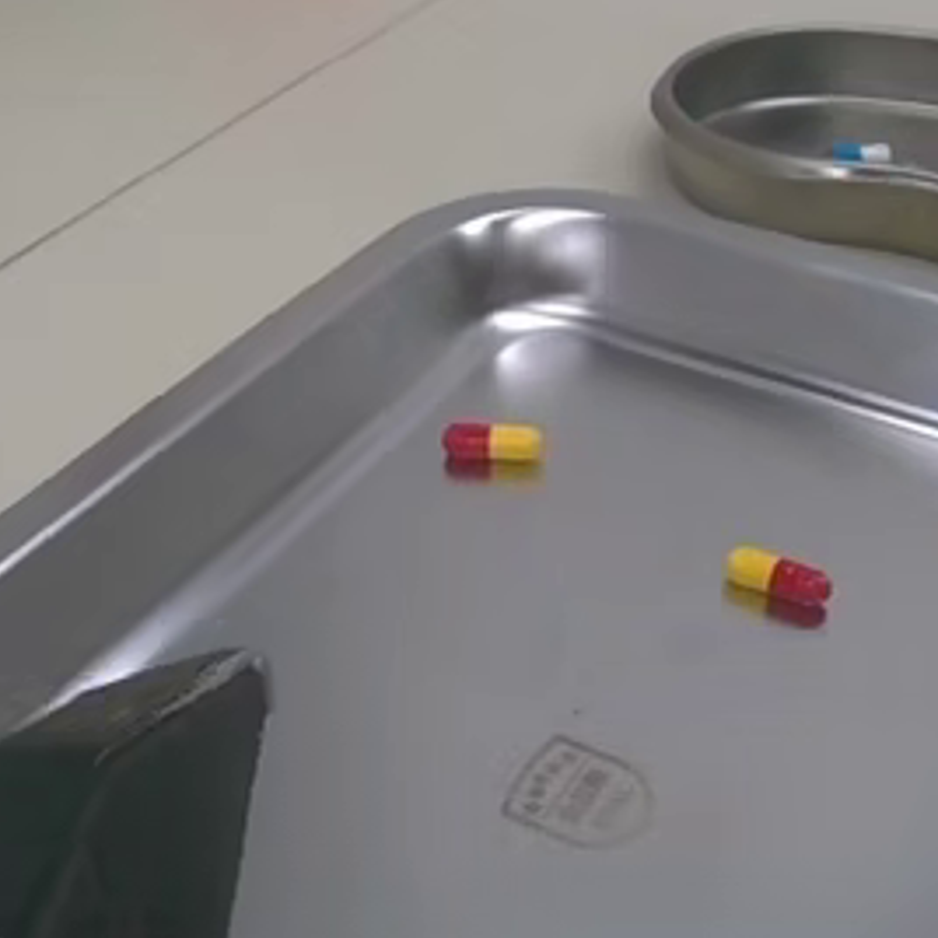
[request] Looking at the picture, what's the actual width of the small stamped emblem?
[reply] Close to 0.022 meters.
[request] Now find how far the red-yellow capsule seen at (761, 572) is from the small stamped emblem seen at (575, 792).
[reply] It's about 0.060 meters.
